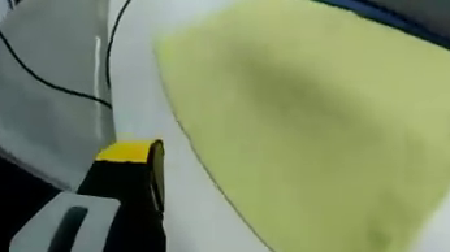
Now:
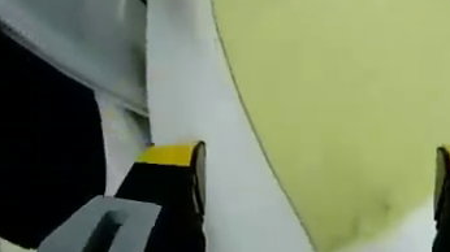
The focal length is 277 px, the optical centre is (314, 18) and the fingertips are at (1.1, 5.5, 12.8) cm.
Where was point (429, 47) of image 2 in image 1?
[379, 85]
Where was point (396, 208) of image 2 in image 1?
[395, 238]
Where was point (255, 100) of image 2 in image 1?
[228, 179]
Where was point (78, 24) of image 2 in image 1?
[53, 137]
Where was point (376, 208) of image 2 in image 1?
[369, 246]
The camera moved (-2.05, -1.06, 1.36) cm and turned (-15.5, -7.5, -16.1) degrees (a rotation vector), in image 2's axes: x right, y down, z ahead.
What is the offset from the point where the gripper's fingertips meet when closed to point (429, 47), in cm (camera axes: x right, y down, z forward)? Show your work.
Match in image 1: (379, 85)
Lens distortion: too large to triangulate
Depth: about 21.8 cm
Right of the camera: about 9.7 cm
Down from the camera: about 2.5 cm
Offset = (right, down, depth) - fingertips = (9.7, 2.5, 21.8) - (1.1, 5.5, 12.8) = (8.6, -3.0, 9.0) cm
Would the fingertips close on that exact spot? no
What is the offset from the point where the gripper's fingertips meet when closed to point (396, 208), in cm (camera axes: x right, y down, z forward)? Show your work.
Match in image 1: (395, 238)
Lens distortion: too large to triangulate
Depth: about 13.6 cm
Right of the camera: about 5.0 cm
Down from the camera: about 11.8 cm
Offset = (right, down, depth) - fingertips = (5.0, 11.8, 13.6) - (1.1, 5.5, 12.8) = (3.9, 6.3, 0.8) cm
Would the fingertips close on that exact spot? no
